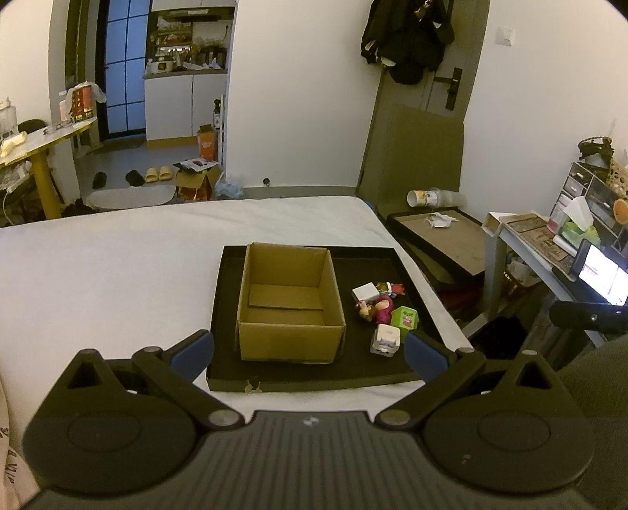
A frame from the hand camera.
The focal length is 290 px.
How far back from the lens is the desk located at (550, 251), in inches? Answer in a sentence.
In camera coordinates, the desk located at (550, 251) has a depth of 16.8 in.

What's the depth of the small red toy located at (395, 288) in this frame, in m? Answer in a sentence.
The small red toy located at (395, 288) lies at roughly 0.594 m from the camera.

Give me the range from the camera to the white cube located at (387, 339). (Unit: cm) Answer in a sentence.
From where the picture was taken, the white cube located at (387, 339) is about 46.1 cm away.

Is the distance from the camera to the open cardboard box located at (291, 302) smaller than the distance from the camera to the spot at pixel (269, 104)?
yes

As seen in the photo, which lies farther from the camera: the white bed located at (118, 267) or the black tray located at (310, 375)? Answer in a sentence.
Of the white bed located at (118, 267) and the black tray located at (310, 375), the one with the larger depth is the white bed.

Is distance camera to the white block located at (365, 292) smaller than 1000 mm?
yes

